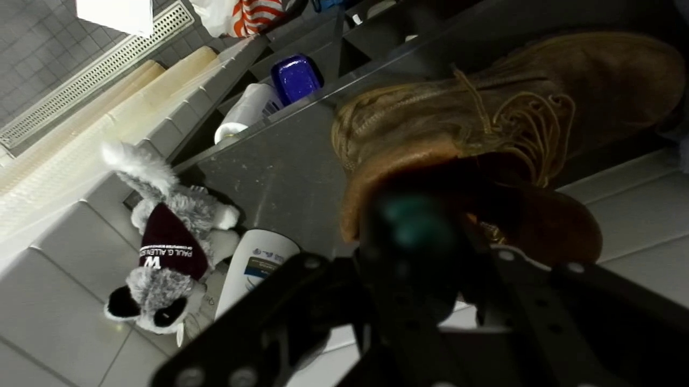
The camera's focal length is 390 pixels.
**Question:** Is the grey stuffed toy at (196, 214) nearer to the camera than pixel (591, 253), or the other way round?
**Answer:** pixel (591, 253)

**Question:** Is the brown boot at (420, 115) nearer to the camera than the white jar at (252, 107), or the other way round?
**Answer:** brown boot

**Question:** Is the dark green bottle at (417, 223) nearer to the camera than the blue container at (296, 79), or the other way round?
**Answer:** dark green bottle

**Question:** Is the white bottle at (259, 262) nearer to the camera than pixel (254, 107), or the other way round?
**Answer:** white bottle at (259, 262)

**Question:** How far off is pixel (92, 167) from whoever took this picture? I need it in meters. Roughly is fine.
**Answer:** 0.54

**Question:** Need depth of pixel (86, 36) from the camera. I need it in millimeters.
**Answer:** 1182

